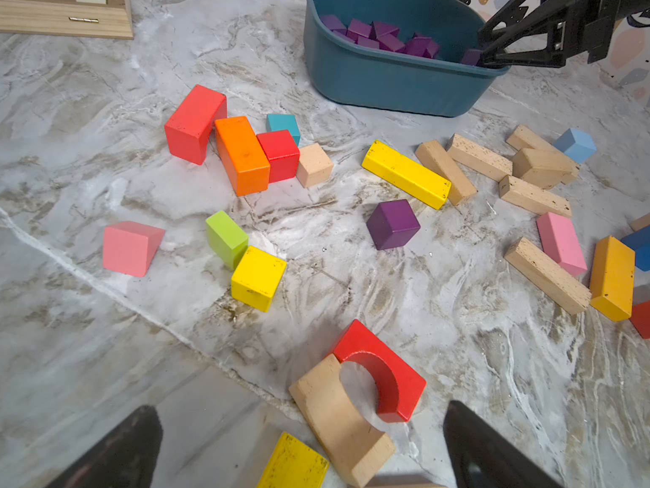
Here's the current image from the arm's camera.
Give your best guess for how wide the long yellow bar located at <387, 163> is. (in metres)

0.032 m.

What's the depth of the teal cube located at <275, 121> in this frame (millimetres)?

280 mm.

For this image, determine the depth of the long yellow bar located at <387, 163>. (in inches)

11.2 in.

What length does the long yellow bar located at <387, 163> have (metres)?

0.089 m.

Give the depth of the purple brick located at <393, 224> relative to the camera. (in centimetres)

23.0 cm.

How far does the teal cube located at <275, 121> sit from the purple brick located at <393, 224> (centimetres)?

15.1 cm.

